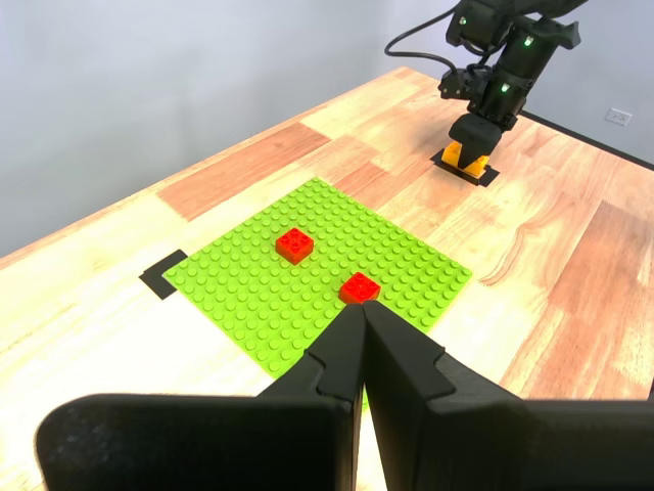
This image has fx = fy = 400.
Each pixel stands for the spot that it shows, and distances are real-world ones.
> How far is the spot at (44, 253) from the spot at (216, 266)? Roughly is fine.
approx 191 mm
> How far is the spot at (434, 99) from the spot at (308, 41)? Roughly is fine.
approx 746 mm
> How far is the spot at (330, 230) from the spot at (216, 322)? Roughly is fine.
approx 183 mm
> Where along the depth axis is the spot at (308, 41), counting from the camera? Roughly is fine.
I'd say 1365 mm.
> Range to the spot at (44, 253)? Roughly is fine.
It's 445 mm away.
